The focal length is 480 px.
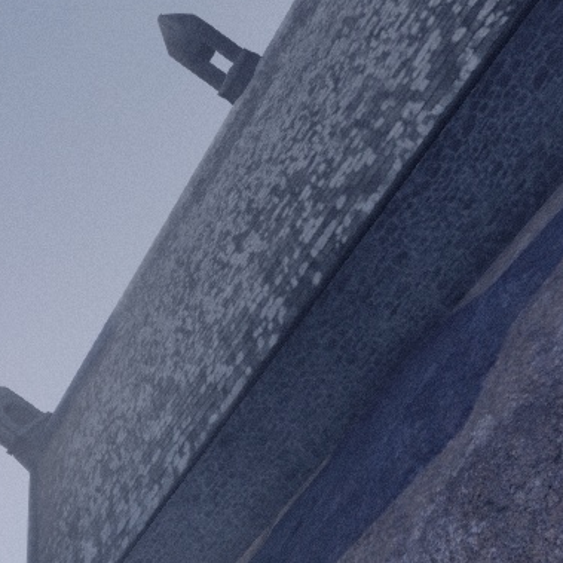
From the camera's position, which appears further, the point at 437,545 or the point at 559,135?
the point at 559,135

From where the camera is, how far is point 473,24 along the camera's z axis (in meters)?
9.47

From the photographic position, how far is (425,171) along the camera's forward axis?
1011 cm

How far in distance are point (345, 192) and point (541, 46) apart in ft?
16.8

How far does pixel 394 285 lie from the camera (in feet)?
36.1

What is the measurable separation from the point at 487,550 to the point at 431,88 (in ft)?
28.9

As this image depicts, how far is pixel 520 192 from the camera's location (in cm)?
969

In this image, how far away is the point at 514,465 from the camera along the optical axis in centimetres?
515

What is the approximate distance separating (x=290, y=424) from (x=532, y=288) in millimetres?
7516

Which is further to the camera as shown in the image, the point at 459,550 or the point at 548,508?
the point at 459,550

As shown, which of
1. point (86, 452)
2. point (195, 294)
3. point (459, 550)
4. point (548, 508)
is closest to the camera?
point (548, 508)

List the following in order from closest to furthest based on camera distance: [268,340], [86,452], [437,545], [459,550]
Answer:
[459,550] < [437,545] < [268,340] < [86,452]

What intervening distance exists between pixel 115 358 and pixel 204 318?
6513 mm

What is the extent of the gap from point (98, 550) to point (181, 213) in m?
11.8

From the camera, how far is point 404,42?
36.4ft

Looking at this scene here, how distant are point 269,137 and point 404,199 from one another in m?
6.32

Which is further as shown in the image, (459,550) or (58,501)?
(58,501)

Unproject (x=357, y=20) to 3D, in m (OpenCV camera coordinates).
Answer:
(2.17, -7.39, 13.00)

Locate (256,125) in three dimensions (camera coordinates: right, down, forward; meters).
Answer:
(-0.78, -5.30, 16.11)

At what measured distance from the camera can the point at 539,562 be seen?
4.01 meters

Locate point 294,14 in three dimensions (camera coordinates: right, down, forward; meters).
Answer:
(0.51, -9.02, 15.75)

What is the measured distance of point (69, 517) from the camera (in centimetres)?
1916

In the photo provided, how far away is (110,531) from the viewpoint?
1638 cm
